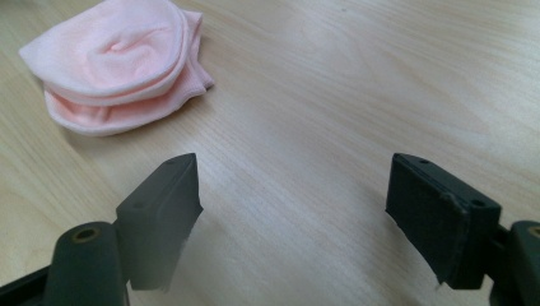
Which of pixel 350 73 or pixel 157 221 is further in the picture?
pixel 350 73

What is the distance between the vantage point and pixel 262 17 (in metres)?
0.183

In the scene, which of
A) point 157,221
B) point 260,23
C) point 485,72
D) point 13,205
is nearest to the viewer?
point 157,221

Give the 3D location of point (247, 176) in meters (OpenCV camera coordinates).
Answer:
(-0.010, 0.010, 0.122)

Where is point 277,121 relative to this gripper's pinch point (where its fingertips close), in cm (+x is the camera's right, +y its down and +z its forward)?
(-0.5, -2.2, 2.4)

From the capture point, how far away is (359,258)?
10.2 centimetres

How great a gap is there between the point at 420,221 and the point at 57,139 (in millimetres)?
162

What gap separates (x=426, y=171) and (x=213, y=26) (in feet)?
0.519

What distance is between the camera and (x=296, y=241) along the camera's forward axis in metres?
0.106

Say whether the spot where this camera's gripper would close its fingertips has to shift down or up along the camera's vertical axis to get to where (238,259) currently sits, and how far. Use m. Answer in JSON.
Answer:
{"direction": "down", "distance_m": 0.033}

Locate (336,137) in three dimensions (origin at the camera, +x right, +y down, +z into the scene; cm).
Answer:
(3.2, -0.7, 13.0)

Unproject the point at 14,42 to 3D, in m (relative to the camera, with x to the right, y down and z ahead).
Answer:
(-0.170, -0.073, 0.183)

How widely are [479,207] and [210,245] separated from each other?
8.6 cm

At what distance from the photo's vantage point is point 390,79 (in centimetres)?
14.7

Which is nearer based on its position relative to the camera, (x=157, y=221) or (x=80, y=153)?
(x=157, y=221)

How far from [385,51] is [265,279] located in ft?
0.452

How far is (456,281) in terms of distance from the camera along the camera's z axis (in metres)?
0.067

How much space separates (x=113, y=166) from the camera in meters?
0.127

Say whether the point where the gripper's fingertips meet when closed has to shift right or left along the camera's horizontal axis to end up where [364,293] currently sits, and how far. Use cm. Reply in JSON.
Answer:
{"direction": "right", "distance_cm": 2.4}

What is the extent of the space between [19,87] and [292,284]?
0.610 feet

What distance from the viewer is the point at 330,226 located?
0.108m

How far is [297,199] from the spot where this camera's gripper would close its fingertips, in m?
0.013

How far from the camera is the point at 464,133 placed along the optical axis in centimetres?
12.7

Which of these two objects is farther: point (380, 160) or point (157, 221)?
point (380, 160)

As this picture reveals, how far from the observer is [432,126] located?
0.130 m

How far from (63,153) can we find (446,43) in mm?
214

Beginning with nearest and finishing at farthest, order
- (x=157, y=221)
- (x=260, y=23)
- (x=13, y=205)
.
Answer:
(x=157, y=221)
(x=13, y=205)
(x=260, y=23)
